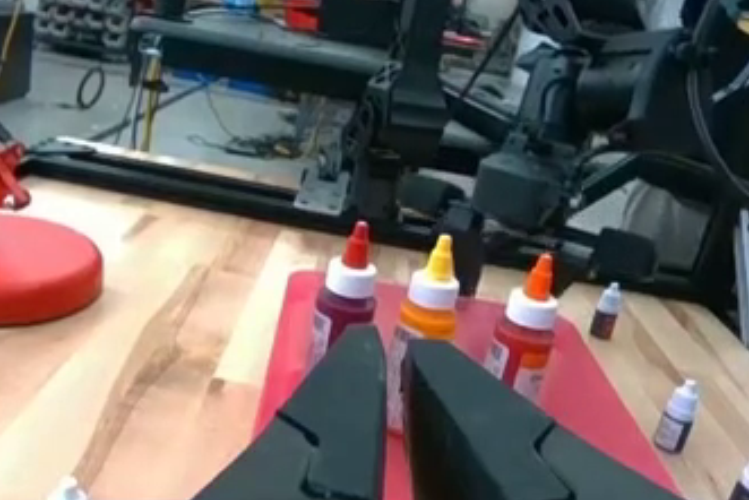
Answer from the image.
Going by the picture alone, is the orange-yellow bottle at <426, 313> up or down from the red tray at <582, 403>? One word.

Up

In the camera view, which horizontal direction from the gripper is the red tray at <582, 403> in?

Right

As seen in the frame, on which horizontal side of the fingertips is the orange-yellow bottle at <426, 313>?

Right

Hey, if I nudge the gripper 400mm forward, are the fingertips going to end up short of the red tray at <582, 403>? Answer yes or no.

No

